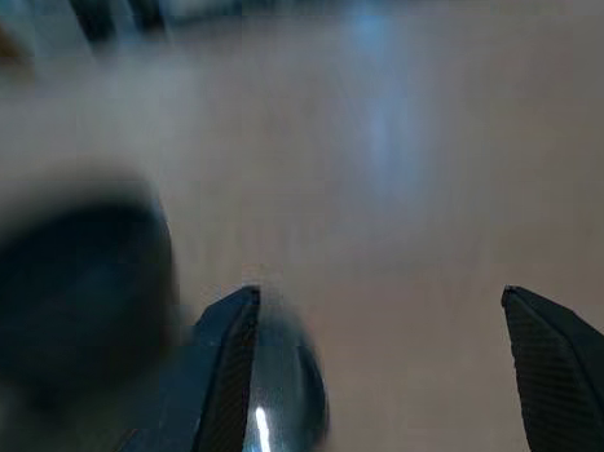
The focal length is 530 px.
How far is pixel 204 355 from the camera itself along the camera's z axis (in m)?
0.076

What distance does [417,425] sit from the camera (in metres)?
0.148

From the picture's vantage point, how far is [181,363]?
0.075 metres

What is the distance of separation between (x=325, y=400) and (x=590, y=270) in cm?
10.6

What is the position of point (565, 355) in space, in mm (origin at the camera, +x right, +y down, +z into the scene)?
(38, 19, 75)

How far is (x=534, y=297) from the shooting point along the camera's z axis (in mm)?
93

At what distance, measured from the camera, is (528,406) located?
8.9 centimetres

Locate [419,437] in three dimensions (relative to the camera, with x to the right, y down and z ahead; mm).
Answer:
(33, 59, 145)

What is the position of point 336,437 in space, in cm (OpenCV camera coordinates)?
(1.0, 6.1, 15.1)

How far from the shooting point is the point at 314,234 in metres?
0.243

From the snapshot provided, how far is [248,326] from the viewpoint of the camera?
9.2 cm

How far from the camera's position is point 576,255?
19.3cm

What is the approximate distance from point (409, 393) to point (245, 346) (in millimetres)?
84

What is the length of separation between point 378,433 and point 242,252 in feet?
0.389

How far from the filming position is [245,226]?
0.874 feet
